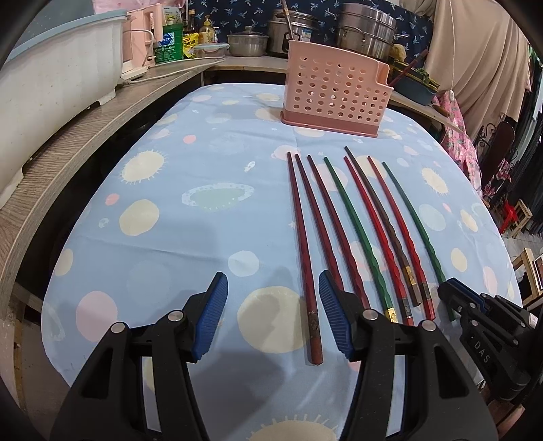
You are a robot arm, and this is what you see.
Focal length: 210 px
the depth at the point at (x=125, y=271)? Roughly 5.7 in from the viewpoint.
what's the real distance the point at (x=365, y=209) to the point at (x=169, y=229) Best guess: 8.0 in.
distance from camera to the point at (x=169, y=229)? 7.0 in from the camera.
What's the range from the camera to the point at (x=166, y=303)? Its depth is about 5.3 in.
From the camera, how far is the point at (x=365, y=209)? About 8.5 in from the camera.
what is distance of the point at (x=352, y=219) to the camera The depth is 8.0 in.
